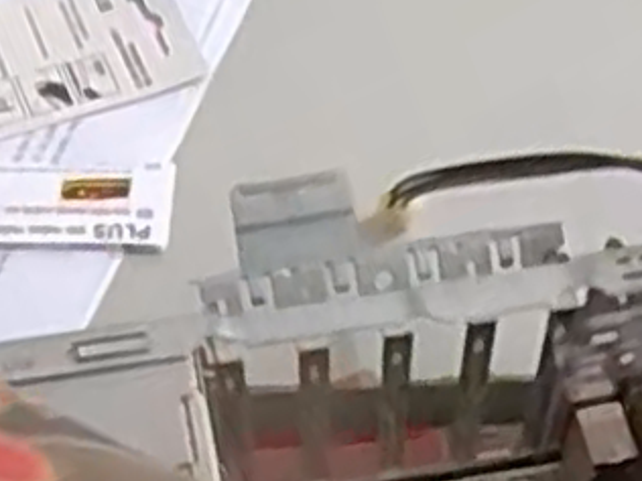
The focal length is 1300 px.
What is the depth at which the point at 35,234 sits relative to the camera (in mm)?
420

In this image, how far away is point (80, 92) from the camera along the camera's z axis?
0.47 meters

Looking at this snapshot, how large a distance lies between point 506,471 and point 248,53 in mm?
278

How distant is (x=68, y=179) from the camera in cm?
43.6

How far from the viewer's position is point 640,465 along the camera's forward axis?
0.34m

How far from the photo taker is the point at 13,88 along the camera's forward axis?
1.536 feet

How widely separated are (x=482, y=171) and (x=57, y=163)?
0.500ft

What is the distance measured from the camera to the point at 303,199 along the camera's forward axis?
325 millimetres

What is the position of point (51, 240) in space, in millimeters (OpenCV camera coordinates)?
(-87, 0, 419)

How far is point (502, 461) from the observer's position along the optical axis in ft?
1.19

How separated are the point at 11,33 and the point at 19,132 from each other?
0.06 m

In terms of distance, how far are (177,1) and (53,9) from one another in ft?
0.15

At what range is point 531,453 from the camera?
36.3 centimetres

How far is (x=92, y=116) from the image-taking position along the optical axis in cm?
46.0

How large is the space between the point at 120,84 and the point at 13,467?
0.29m

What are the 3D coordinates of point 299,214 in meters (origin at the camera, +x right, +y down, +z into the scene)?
(-0.005, -0.006, 0.326)

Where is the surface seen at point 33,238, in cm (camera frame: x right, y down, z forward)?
(-9.3, -0.1, 42.0)
